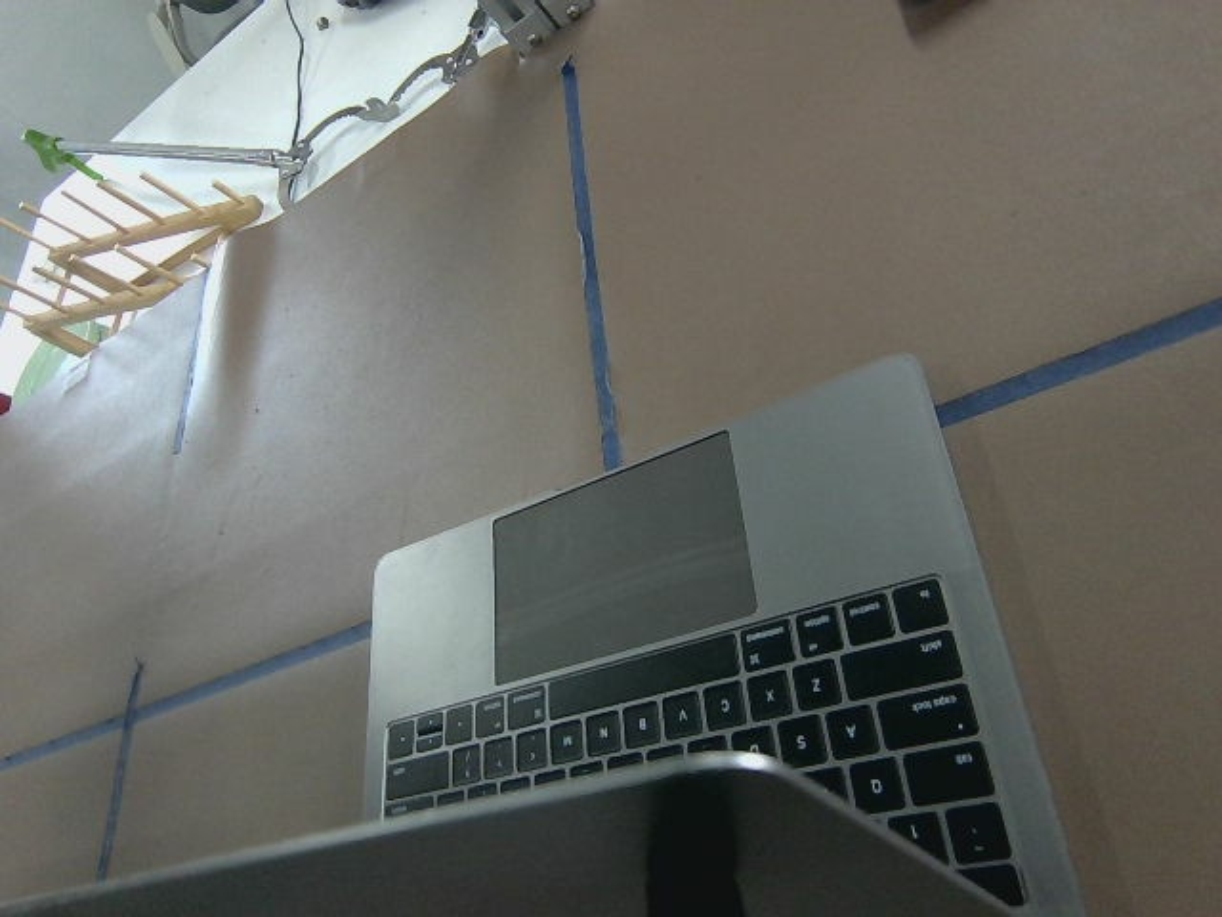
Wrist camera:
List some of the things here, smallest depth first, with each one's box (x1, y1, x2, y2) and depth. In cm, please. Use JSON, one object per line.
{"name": "silver laptop", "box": [367, 357, 1083, 915], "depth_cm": 34.1}
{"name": "wooden drying rack", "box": [0, 174, 262, 357], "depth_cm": 106.7}

